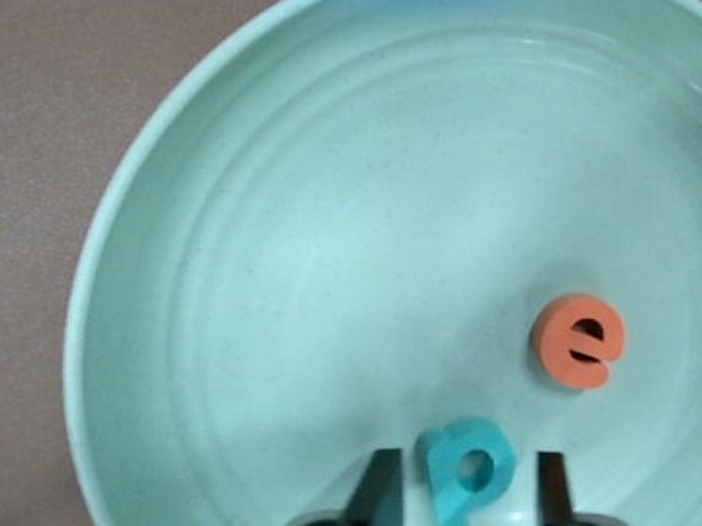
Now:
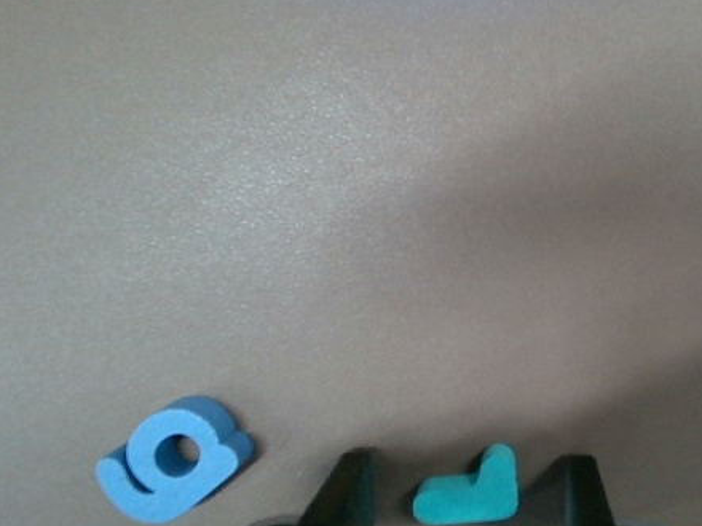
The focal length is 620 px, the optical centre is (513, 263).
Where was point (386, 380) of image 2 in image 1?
out of view
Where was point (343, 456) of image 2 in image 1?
on the gripper
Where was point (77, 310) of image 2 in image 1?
out of view
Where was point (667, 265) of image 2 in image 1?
out of view
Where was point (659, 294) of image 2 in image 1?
out of view
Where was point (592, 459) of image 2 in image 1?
on the gripper
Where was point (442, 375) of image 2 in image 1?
out of view
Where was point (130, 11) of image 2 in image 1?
out of view
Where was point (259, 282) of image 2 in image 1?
out of view
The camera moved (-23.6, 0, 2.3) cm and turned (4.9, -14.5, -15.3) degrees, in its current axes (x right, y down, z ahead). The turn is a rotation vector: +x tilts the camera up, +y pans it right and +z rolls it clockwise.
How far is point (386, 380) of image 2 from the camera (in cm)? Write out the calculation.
Same point in image 1: out of view, so can't triangulate
Depth ≈ 15.3 cm
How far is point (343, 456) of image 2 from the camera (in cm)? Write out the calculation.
Same point in image 1: it moves with the camera, so can't triangulate
Depth ≈ 15.3 cm
